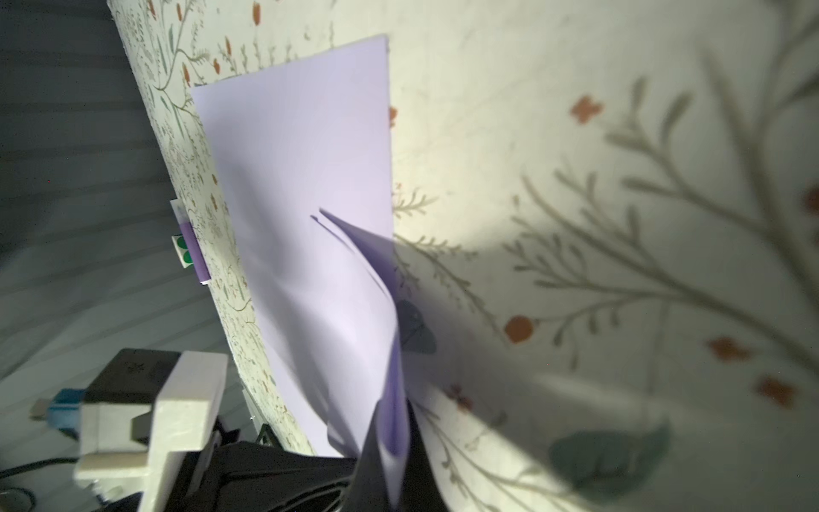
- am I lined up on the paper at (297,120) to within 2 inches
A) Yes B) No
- B
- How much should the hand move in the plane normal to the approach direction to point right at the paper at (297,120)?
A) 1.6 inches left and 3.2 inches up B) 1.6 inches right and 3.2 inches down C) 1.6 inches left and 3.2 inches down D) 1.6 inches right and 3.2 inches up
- A
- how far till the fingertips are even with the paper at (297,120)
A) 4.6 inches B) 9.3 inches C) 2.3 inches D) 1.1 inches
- C
